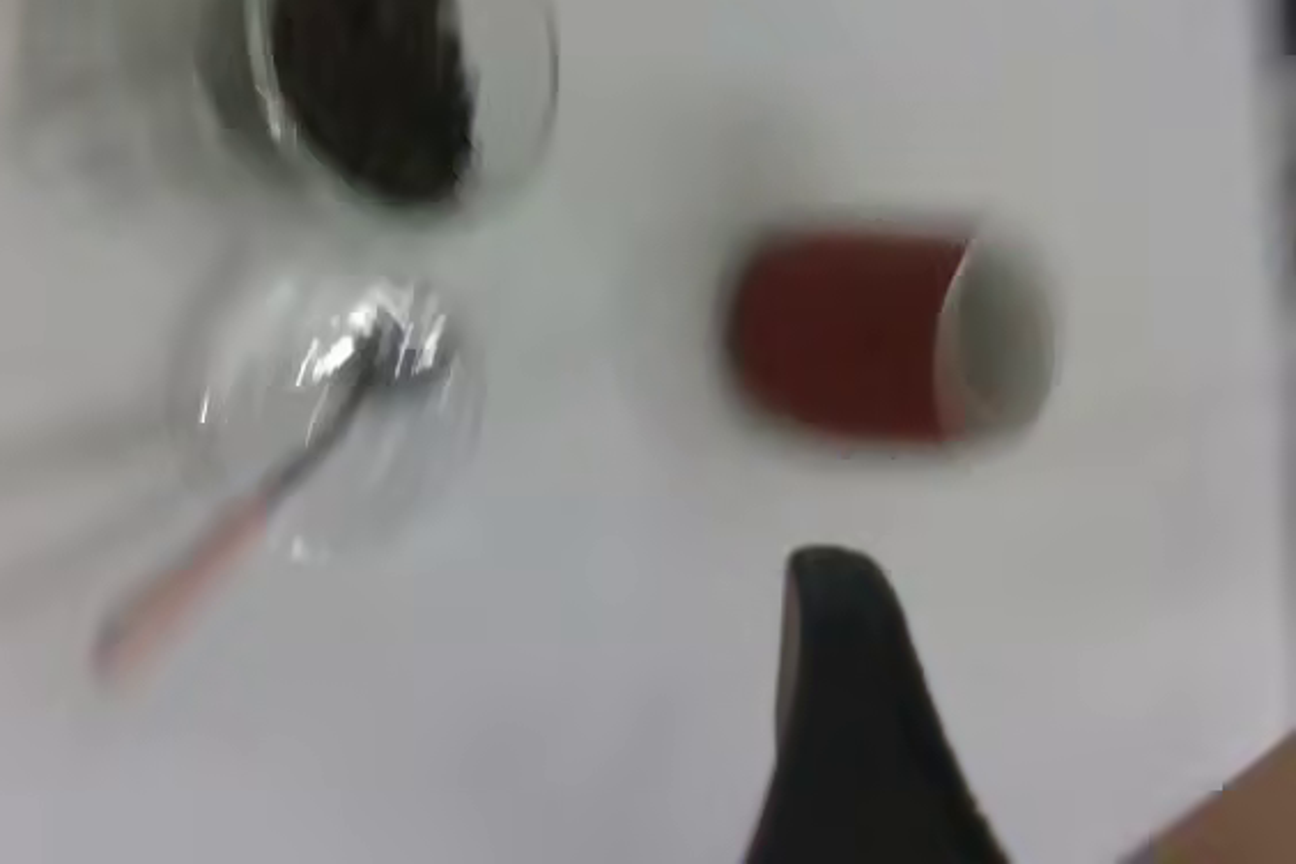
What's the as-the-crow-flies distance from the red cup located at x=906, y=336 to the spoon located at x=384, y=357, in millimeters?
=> 168
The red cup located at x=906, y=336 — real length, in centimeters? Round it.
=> 11
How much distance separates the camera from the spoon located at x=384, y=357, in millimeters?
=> 393
